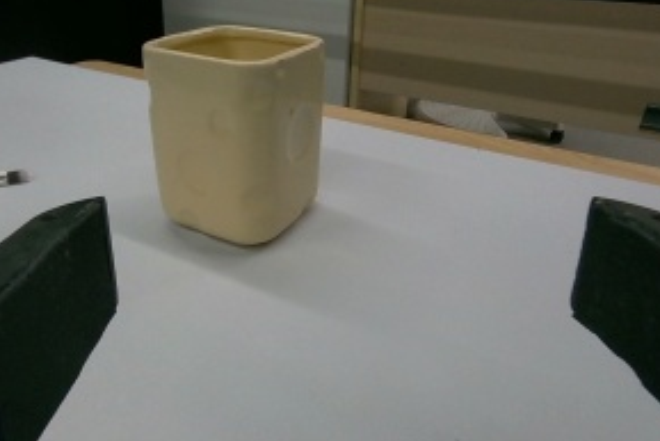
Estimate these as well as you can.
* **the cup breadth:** 95 mm
